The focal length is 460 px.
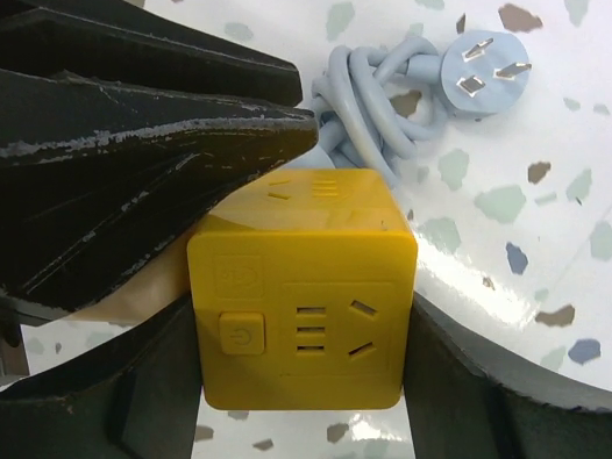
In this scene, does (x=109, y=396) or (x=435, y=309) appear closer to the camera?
(x=109, y=396)

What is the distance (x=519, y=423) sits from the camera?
6.1 centimetres

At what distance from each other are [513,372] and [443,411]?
22 millimetres

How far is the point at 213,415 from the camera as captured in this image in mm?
223

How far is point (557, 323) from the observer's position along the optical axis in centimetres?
21.9

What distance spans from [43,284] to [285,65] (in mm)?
76

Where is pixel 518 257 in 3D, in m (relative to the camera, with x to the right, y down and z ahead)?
(0.102, 0.014, 0.219)

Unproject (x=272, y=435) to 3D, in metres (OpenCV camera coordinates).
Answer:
(-0.017, 0.102, 0.223)

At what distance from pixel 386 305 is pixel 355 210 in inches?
1.09

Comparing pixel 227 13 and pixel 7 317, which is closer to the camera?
pixel 7 317

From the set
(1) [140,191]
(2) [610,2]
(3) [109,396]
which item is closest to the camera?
(3) [109,396]

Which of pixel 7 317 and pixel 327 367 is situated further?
pixel 327 367

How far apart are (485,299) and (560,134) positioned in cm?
8.6

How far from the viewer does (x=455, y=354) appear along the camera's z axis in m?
0.090

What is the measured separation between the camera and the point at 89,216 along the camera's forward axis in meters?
0.094

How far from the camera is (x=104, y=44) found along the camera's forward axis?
0.286 feet

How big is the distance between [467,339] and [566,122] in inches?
6.56

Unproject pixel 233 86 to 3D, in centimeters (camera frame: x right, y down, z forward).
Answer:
(-1.7, -3.3, 10.7)

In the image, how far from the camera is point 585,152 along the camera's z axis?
218 mm

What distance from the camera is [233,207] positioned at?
0.132m

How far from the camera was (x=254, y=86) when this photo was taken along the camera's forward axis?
110 mm

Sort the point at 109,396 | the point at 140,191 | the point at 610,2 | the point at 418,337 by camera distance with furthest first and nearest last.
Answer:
the point at 610,2 → the point at 418,337 → the point at 140,191 → the point at 109,396

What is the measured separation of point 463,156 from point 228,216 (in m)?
0.138
